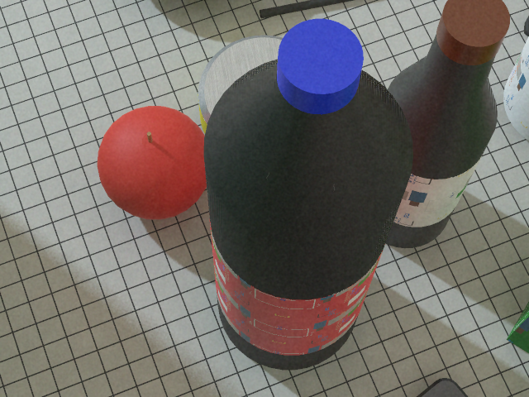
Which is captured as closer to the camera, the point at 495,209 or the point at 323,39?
the point at 323,39

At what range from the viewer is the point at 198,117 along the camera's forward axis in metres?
0.704

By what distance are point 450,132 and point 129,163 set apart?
0.198 meters

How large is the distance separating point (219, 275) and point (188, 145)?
0.112 m

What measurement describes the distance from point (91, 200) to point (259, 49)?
14.6 centimetres

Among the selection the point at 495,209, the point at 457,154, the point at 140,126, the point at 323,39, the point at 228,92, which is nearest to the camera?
the point at 323,39

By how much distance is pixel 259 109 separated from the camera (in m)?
0.401

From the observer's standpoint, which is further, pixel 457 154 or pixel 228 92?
pixel 457 154

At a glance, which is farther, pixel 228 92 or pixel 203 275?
pixel 203 275

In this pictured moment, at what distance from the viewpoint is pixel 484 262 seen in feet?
2.199

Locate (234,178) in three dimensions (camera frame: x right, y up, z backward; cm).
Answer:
(-1.2, 0.8, -42.2)

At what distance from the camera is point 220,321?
65.4 centimetres

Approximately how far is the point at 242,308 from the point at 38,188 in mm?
201

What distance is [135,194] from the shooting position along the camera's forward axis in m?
0.629

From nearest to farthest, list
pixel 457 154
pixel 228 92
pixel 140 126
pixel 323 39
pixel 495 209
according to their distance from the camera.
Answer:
1. pixel 323 39
2. pixel 228 92
3. pixel 457 154
4. pixel 140 126
5. pixel 495 209

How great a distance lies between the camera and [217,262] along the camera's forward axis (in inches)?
20.90

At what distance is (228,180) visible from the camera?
1.397ft

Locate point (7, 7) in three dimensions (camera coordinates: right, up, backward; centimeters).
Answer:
(-17.8, 13.2, -73.3)

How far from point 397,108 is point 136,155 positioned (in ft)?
0.736

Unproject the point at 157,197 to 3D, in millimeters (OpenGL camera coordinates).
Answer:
(-64, 1, -629)

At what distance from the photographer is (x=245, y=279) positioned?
49.9 cm

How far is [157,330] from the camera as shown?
0.651 meters

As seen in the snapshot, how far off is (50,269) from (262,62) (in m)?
0.188
